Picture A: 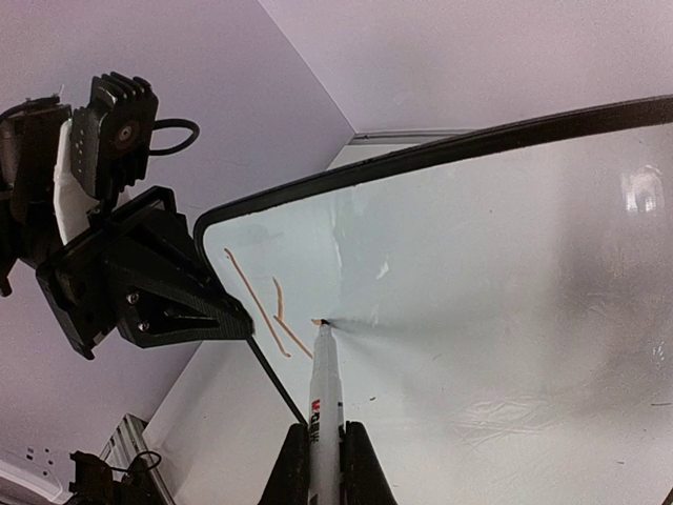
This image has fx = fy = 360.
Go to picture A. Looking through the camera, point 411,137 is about 65.8 centimetres away.
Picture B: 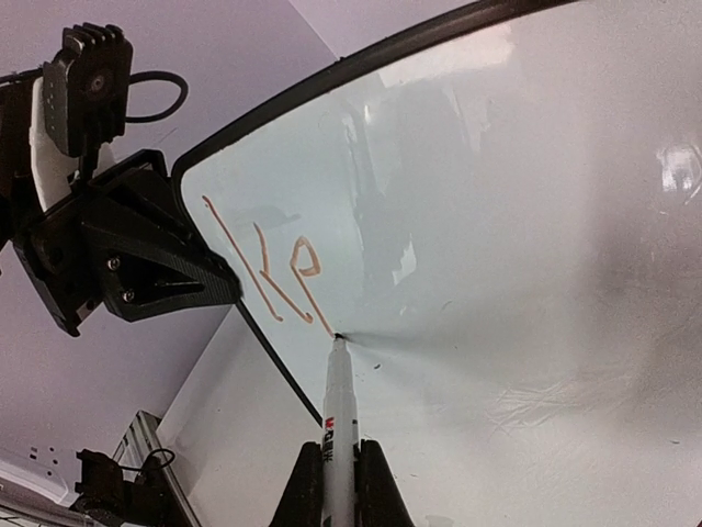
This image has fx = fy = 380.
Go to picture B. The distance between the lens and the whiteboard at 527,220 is 8.5 centimetres.
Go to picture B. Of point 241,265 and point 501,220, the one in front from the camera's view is point 501,220.
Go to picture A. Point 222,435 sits 45.3 centimetres from the camera.
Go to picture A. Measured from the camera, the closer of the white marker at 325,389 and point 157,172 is the white marker at 325,389.
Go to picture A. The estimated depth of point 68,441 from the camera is 48.5 centimetres.
